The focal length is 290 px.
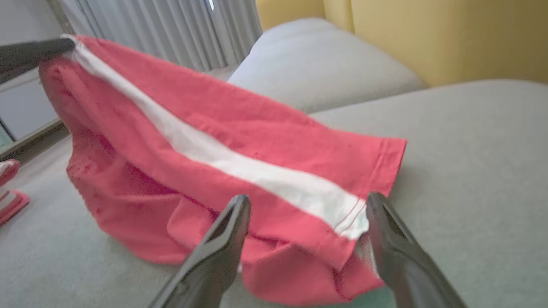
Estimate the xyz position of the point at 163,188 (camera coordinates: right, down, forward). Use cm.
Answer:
(-9.0, 2.9, 24.5)

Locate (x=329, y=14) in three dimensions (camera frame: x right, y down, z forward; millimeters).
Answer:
(431, -1072, 2266)

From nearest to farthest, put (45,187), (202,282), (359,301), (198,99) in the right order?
(202,282), (359,301), (198,99), (45,187)

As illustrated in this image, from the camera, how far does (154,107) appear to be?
0.816ft

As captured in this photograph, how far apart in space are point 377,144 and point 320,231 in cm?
11.1

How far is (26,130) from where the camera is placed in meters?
2.198

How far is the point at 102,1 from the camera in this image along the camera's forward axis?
352.6 centimetres

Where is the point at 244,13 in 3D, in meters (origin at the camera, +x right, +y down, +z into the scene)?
(-0.331, -1.619, 3.492)

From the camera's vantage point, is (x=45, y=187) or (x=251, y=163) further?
(x=45, y=187)

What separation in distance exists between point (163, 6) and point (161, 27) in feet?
0.726

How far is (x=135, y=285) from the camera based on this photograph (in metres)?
0.221

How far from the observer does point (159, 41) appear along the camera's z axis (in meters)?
3.679

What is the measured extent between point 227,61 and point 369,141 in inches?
146.47

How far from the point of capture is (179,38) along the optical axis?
3654mm

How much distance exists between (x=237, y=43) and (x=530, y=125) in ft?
12.048

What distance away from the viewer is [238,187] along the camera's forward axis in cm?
20.2

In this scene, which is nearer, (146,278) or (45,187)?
(146,278)

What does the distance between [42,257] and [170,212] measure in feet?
0.547

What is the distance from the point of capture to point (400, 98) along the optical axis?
421 mm

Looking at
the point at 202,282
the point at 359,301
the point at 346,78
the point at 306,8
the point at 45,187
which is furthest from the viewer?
the point at 306,8

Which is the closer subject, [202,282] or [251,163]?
[202,282]

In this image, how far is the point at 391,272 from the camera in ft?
0.245

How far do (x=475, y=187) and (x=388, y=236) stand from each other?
18.6cm
